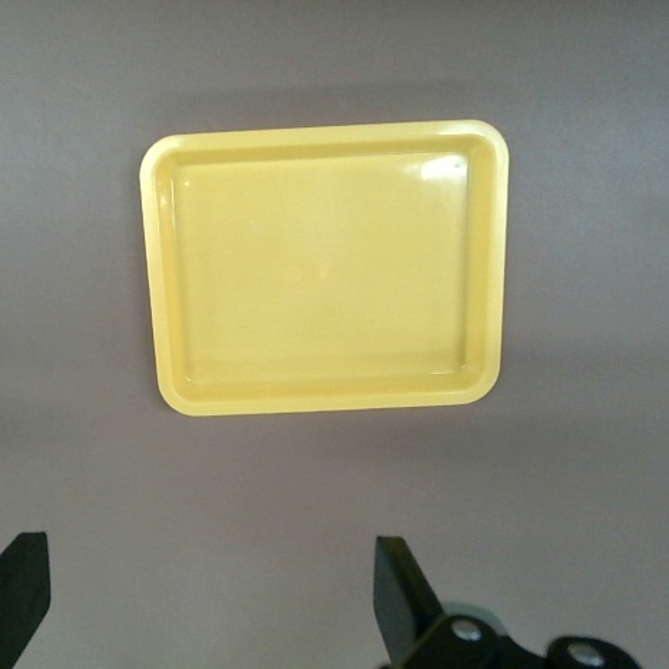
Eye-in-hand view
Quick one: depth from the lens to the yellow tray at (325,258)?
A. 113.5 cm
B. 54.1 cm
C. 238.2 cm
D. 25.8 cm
B

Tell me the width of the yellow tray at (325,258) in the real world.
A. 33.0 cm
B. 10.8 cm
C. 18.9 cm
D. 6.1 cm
A

